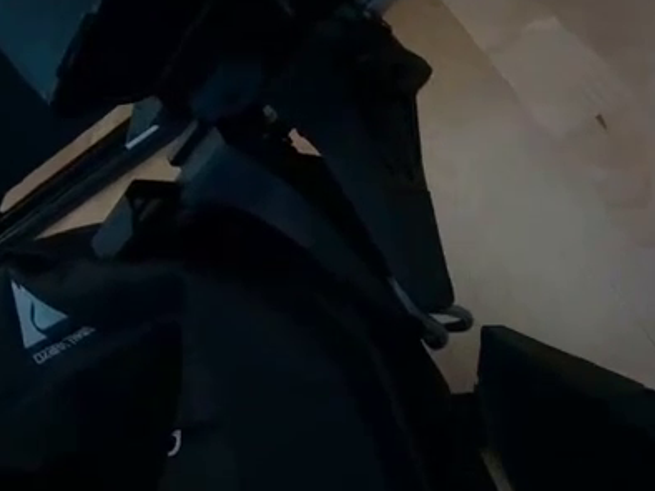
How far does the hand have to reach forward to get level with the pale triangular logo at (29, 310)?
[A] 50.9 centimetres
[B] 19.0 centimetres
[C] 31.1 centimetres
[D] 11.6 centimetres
D
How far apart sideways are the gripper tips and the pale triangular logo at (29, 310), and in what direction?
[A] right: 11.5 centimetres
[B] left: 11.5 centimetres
B
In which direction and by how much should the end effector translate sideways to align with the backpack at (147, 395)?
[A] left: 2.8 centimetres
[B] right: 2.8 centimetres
A
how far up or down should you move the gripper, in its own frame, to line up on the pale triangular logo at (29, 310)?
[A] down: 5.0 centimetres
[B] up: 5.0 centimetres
A
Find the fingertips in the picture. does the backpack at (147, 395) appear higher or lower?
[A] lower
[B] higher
A
